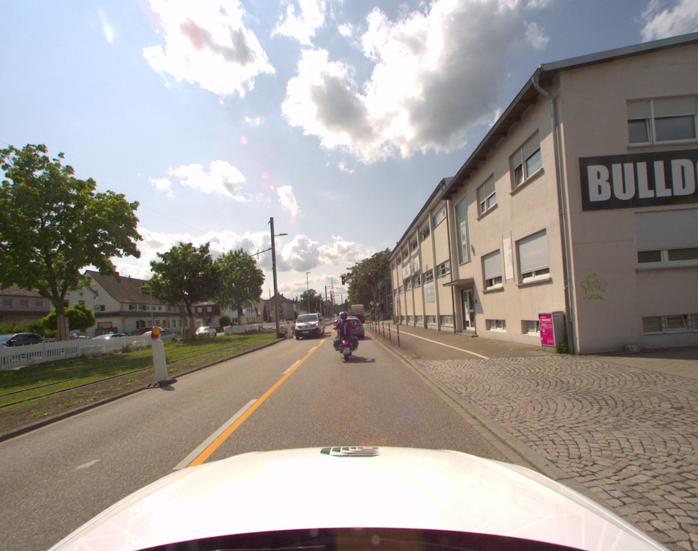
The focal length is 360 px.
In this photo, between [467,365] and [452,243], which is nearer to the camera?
[467,365]

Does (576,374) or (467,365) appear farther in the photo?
(467,365)

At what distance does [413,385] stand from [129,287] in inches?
2554

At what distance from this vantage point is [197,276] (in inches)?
1332

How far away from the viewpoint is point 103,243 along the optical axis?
20276mm

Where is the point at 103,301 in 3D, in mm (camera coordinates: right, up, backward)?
(-35758, -3776, -51380)

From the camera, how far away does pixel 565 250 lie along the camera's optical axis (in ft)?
32.0

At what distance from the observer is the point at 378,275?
76.8 meters

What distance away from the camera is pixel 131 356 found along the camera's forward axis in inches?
812

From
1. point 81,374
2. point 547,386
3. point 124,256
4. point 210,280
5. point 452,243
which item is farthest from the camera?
point 210,280

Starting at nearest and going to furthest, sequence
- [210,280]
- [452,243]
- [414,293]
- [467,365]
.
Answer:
1. [467,365]
2. [452,243]
3. [414,293]
4. [210,280]

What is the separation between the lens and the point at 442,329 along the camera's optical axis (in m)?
22.8

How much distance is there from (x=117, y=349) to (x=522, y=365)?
2383cm

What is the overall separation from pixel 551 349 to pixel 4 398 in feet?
48.2

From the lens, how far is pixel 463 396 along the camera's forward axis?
20.1ft

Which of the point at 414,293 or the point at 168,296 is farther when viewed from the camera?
the point at 168,296

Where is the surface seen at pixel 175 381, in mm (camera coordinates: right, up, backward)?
(-4694, -2834, -9305)

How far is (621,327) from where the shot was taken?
934cm

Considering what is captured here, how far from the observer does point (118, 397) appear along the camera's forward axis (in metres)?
7.70

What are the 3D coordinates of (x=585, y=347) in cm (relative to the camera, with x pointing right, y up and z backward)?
(616, -186, -925)

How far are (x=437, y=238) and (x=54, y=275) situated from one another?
22380mm

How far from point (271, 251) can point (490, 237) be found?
1974 cm

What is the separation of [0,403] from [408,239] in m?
28.8
